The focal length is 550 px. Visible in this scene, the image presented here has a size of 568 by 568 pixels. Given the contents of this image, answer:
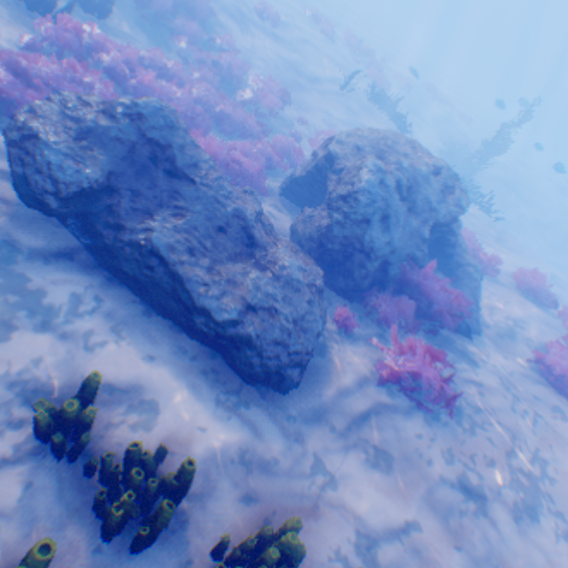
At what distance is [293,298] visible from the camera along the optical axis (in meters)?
7.48

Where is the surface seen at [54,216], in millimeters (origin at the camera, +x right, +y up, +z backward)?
(-2935, 906, -7004)

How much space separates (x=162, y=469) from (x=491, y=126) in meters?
45.8

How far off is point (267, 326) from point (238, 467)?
163cm

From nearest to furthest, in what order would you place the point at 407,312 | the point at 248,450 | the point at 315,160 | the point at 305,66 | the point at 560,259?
the point at 248,450 → the point at 407,312 → the point at 315,160 → the point at 305,66 → the point at 560,259

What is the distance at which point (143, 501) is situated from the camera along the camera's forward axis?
18.0 feet

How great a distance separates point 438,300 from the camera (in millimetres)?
10276

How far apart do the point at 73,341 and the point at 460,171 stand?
1133 inches

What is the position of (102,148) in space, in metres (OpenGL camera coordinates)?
(-2.42, 1.83, -7.16)

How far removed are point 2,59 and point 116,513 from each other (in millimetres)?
7609

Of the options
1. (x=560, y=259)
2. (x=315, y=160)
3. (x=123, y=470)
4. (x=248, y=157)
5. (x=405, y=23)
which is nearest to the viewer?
(x=123, y=470)

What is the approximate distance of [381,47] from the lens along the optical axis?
118 ft

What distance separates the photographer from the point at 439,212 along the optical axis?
11032 mm

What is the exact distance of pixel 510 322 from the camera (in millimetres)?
13271

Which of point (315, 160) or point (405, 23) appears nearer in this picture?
point (315, 160)

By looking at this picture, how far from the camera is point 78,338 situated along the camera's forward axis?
647 centimetres

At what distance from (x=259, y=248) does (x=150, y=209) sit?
161 centimetres

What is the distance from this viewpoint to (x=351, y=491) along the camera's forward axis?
22.7 feet

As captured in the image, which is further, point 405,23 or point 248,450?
point 405,23

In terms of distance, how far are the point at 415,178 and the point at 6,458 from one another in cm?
843

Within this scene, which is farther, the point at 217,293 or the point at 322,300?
the point at 322,300

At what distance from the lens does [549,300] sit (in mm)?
16309

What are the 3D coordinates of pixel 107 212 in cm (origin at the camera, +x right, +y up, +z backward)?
(-232, 98, -720)
